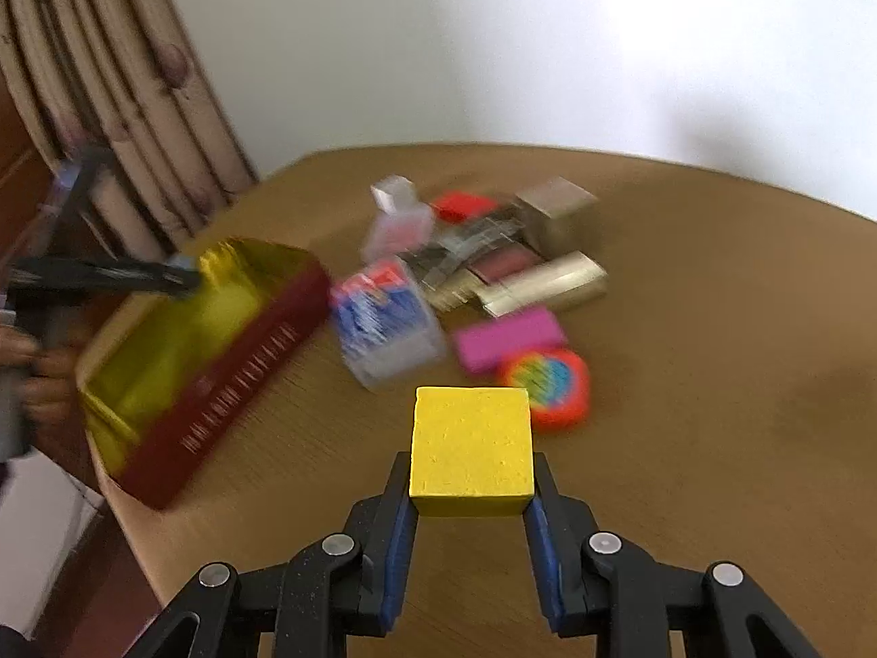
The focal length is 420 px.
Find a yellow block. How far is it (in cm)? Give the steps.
Position in the image: (473, 442)
Edge pixels: (471, 387), (471, 516)
Size in pixels = 516 - 387 = 129 px
Actual size ≈ 3.5 cm
Distance = focal length × actual size / size in pixels = 420 × 3.5 / 129 = 11.4 cm
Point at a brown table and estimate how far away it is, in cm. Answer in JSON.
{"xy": [776, 442], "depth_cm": 20.7}
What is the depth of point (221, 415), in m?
0.29
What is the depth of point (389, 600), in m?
0.07
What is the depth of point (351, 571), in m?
0.07
